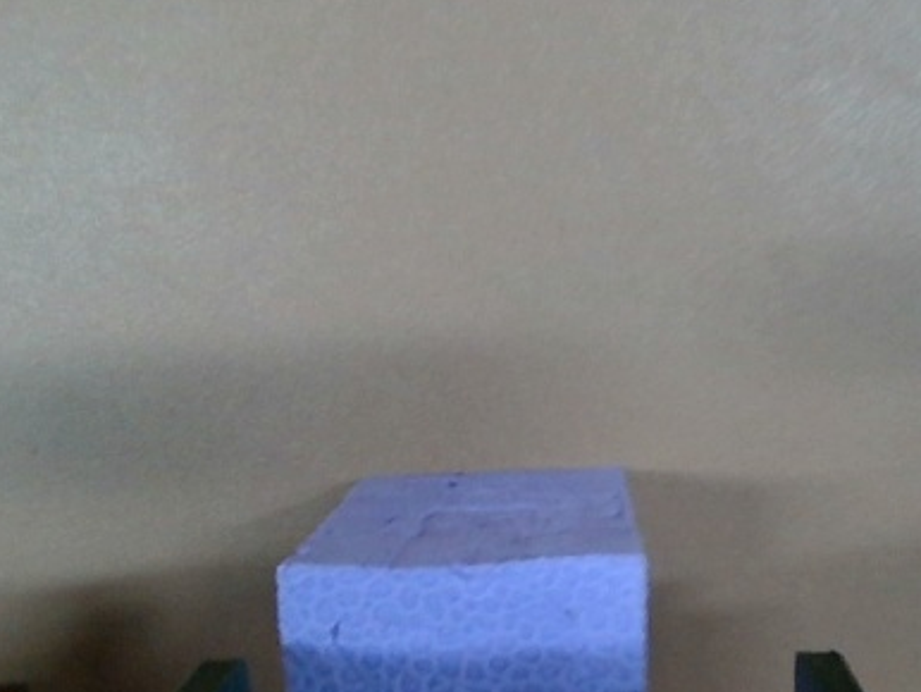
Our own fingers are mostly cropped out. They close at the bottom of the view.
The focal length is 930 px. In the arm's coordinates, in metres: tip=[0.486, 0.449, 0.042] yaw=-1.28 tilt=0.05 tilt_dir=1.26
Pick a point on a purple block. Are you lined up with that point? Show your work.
Purple block: pixel (466, 671)
Going straight down, the gripper lands at: (527, 666)
Error right in the image: about -0.008 m
Error up in the image: about 0.009 m
Image right, in the arm's axes = (cos(yaw), sin(yaw)) = (cos(-1.28), sin(-1.28)) = (0.287, -0.958)
Image up, in the arm's axes = (-sin(yaw), cos(yaw)) = (0.958, 0.287)
Move = error right * image right + error up * image up = -0.008 * (0.287, -0.958) + 0.009 * (0.958, 0.287) = (0.006, 0.010) m
New position = tip + move = (0.486, 0.449) + (0.006, 0.010) = (0.492, 0.459) m
Length of the move = sqrt(0.006^2 + 0.010^2) = 0.012 m
Lined up (within 0.02 m)? 0.012 < 0.02, so yes
